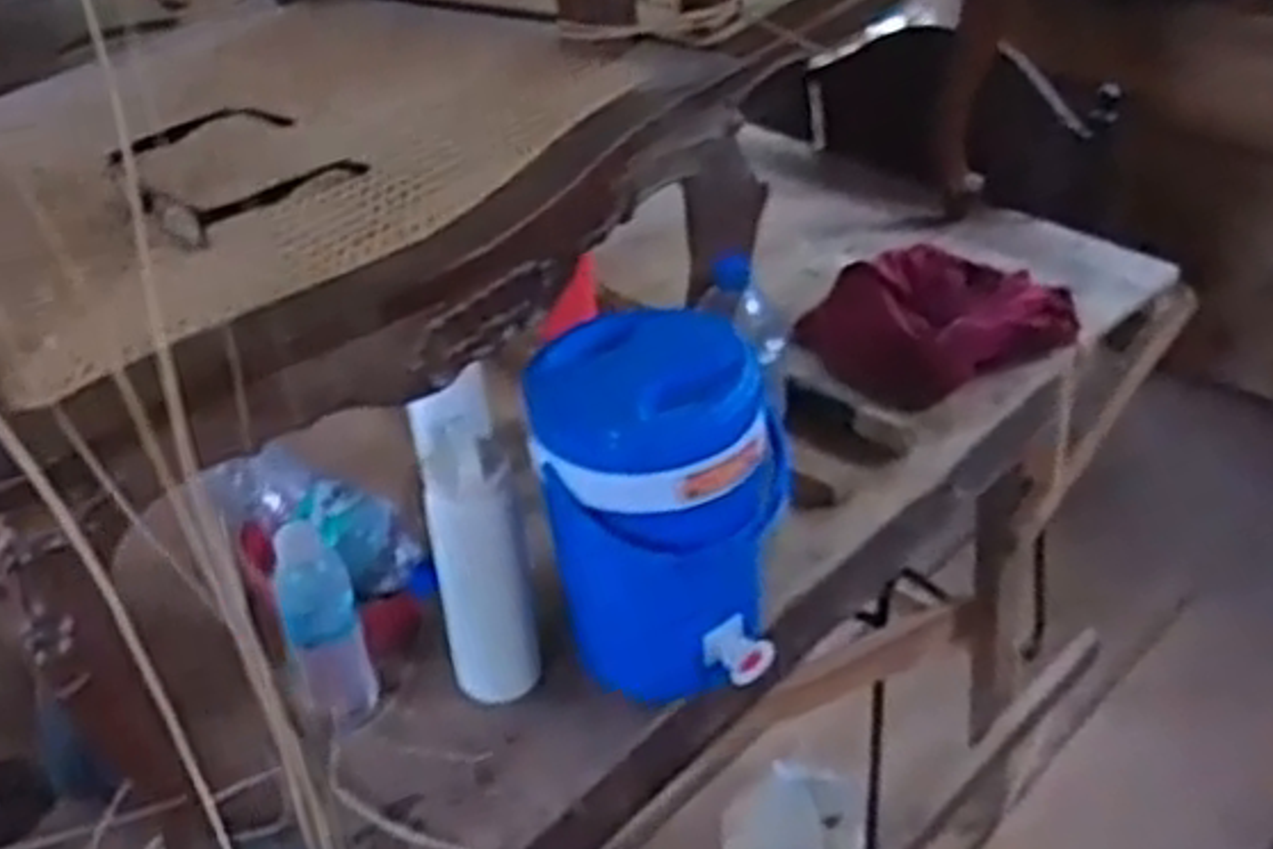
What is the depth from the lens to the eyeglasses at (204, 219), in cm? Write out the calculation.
Opposite edges: (108, 157), (369, 170)
Actual size across the view ≈ 18.2 cm
Size in pixels = √((369 - 108)² + (170 - 157)²) = 261 px
Focal length ≈ 1380 px
Distance = focal length · actual size / size in pixels = 1380 · 18.2 / 261 = 96.2 cm
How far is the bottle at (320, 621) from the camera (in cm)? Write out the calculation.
Opposite edges: (292, 518), (348, 726)
Actual size across the view ≈ 16.4 cm
Size in pixels = √((348 - 292)² + (726 - 518)²) = 215 px
Distance = focal length · actual size / size in pixels = 1380 · 16.4 / 215 = 105.3 cm
